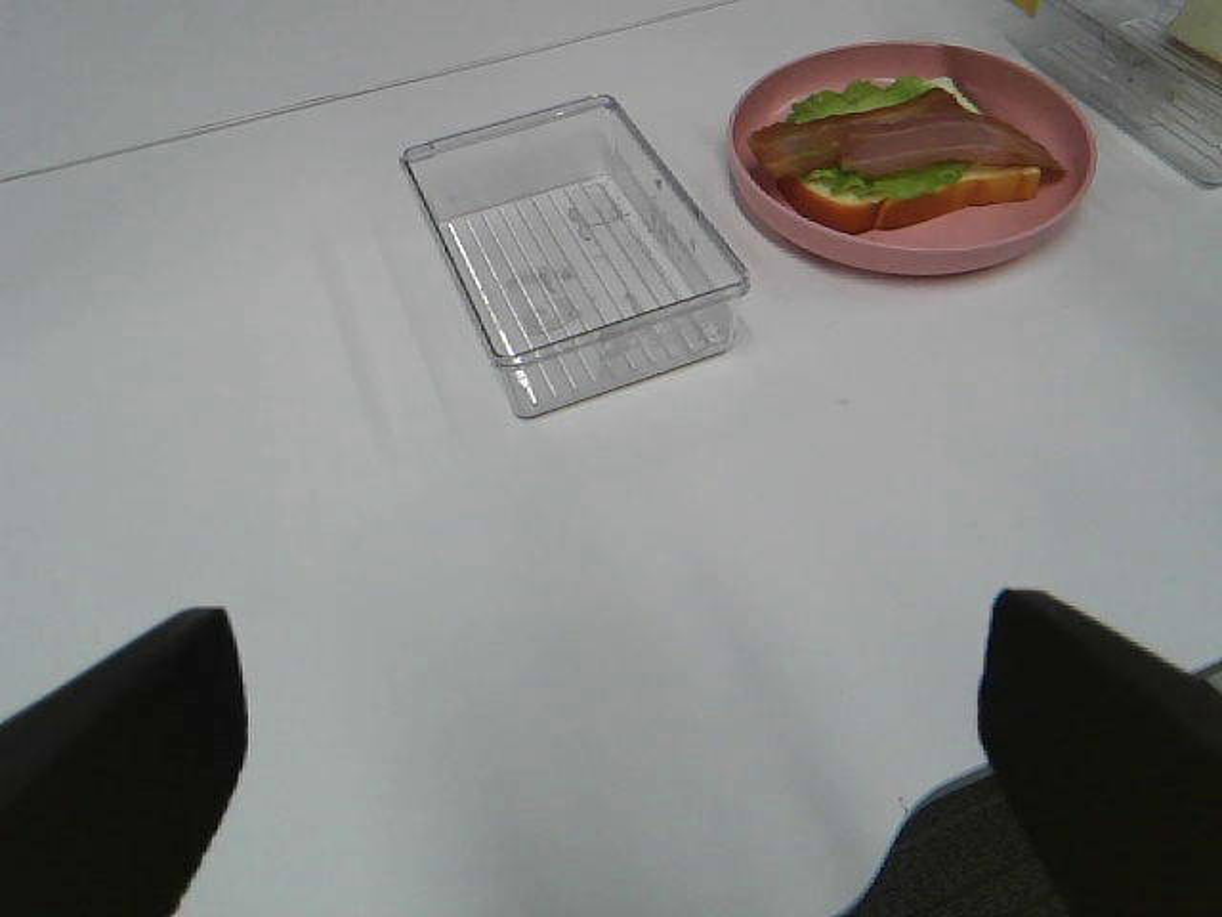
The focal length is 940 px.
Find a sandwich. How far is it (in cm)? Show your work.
Location: (867, 157)
Edge pixels: (772, 177), (1009, 125)
Span in the image = √((1009 − 772)² + (177 − 125)²) = 243 px
Physical span ≈ 14.2 cm
Depth = focal length × physical span ÷ span in the image = 940 × 14.2 ÷ 243 = 54.9 cm
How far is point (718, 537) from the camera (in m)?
0.421
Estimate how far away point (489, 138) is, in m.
0.558
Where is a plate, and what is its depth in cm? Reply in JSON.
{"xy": [978, 237], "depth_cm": 53.7}
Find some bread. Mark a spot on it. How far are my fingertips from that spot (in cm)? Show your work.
Where the fingertips would meet: at (607, 664), depth ≈ 12.1 cm
Bread: at (854, 214), depth ≈ 53.5 cm
Forward = object depth − fingertip depth = 53.5 − 12.1 = 41.4 cm
Right of the fingertips ≈ 14.0 cm
Down from the fingertips ≈ -14.6 cm
Straight-line distance = √(forward² + right² + down²) = √(41.4² + 14.0² + (-14.6)²) = 46.1 cm
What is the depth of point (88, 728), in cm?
8.8
